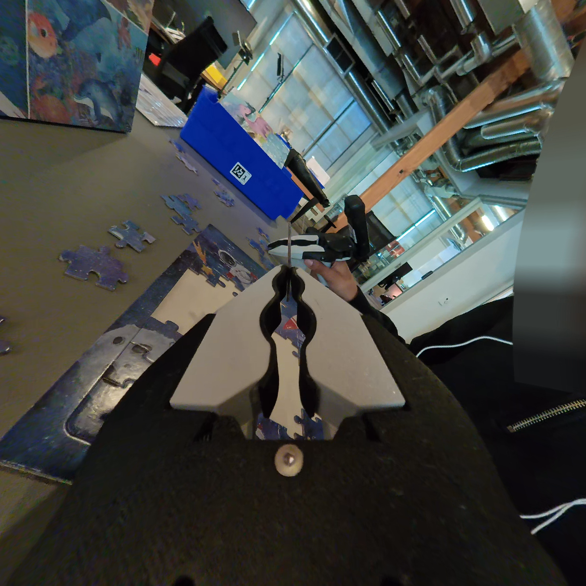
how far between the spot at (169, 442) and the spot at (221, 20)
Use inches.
254.8 inches

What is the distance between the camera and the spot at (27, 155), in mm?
184 millimetres

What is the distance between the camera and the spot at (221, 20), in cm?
426.5 centimetres

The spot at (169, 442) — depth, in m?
0.057 metres

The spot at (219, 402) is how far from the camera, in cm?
6.5 centimetres

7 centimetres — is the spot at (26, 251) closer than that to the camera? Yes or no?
no

